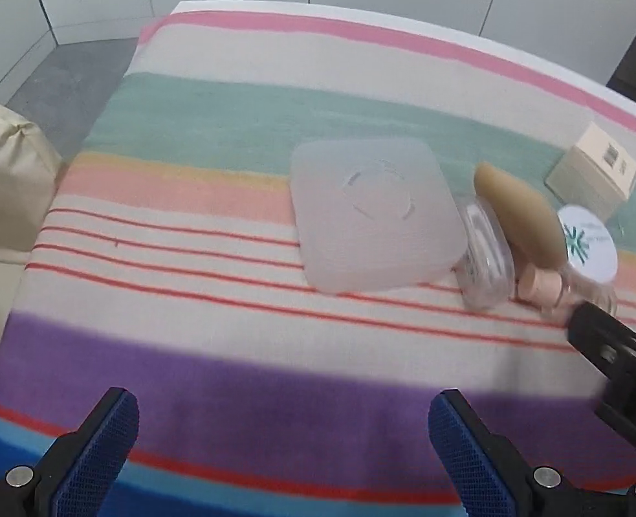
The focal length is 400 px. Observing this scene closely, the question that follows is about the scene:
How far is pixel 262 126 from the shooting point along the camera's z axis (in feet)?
0.81

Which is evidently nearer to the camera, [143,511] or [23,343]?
[143,511]

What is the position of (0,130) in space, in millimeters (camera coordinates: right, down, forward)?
(-188, -83, 174)

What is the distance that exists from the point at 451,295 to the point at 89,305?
0.19 metres

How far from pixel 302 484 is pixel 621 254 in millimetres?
266

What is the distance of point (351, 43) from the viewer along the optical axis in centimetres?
30.6

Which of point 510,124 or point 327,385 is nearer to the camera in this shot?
point 327,385

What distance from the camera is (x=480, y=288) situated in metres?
0.18

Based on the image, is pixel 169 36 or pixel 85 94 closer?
pixel 169 36

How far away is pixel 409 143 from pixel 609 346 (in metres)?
0.15

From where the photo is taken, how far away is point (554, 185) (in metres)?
0.25

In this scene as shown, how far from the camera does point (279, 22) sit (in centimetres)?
31.5

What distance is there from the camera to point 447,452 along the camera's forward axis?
0.10m

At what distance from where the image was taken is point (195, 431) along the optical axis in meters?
0.16

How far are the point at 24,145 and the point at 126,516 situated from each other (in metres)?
0.22

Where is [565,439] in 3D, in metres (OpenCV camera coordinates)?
(0.138, 0.094, 0.170)

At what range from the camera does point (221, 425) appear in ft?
0.53
